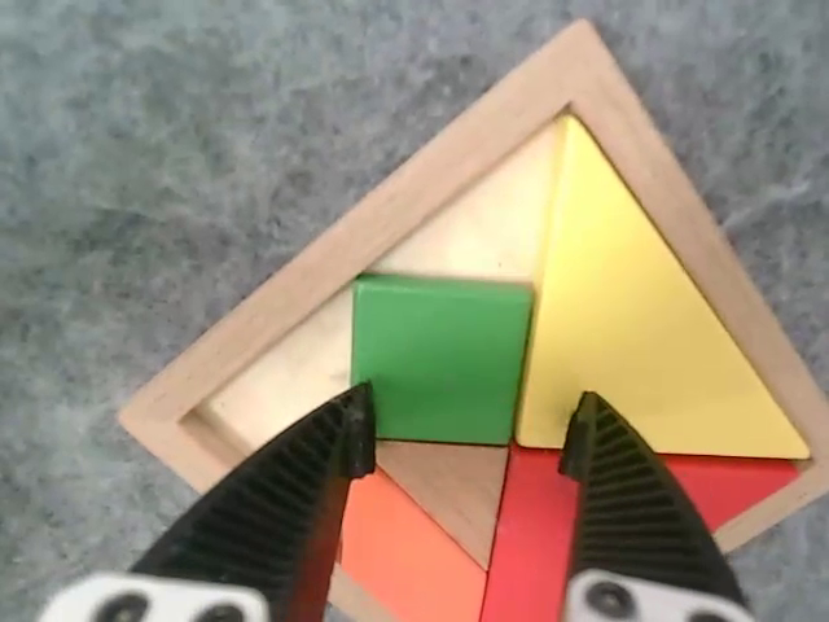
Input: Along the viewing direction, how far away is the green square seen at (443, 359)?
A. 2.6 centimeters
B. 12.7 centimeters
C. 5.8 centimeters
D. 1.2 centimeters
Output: B
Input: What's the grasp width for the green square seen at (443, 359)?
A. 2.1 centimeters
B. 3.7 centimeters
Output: B
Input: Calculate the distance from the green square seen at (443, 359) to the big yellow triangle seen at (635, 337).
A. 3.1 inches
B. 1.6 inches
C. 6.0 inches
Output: B
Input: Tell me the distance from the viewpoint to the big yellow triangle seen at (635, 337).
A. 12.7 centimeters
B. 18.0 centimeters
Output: A
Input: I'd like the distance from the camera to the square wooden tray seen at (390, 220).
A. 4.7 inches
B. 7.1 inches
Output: A
